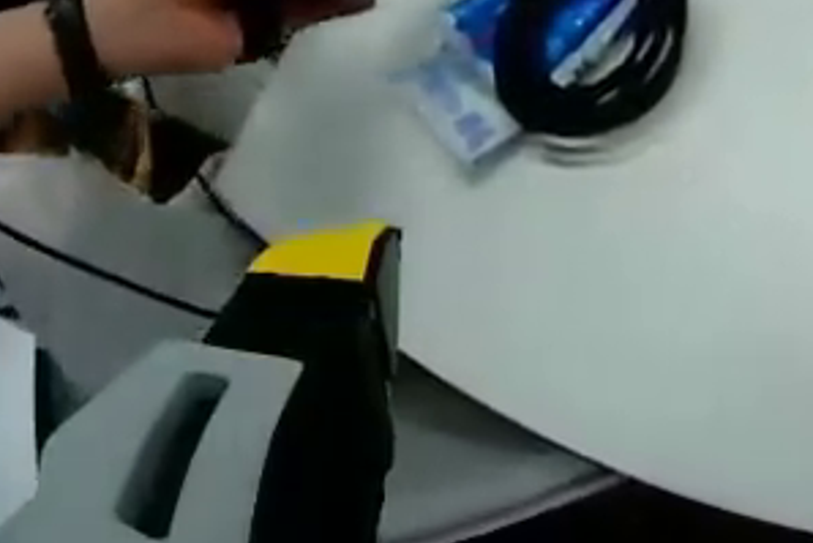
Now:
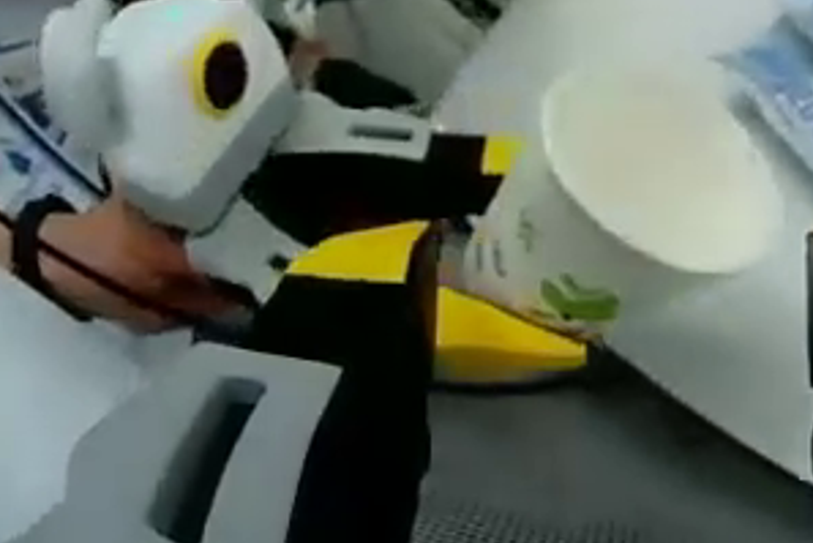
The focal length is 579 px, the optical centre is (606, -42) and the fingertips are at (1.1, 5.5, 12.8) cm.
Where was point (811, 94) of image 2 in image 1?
[455, 93]
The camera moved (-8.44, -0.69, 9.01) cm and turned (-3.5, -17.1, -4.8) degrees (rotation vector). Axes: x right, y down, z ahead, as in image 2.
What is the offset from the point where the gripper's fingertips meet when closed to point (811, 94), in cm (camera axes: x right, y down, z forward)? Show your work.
In image 1: (455, 93)
Lens distortion: too large to triangulate
Estimated depth ~ 23.9 cm
Right of the camera ~ 9.0 cm
Down from the camera ~ 6.0 cm
From the fingertips = (right, down, depth) - fingertips = (9.0, 6.0, 23.9) - (1.1, 5.5, 12.8) = (7.9, 0.5, 11.1) cm
Between the fingers? no
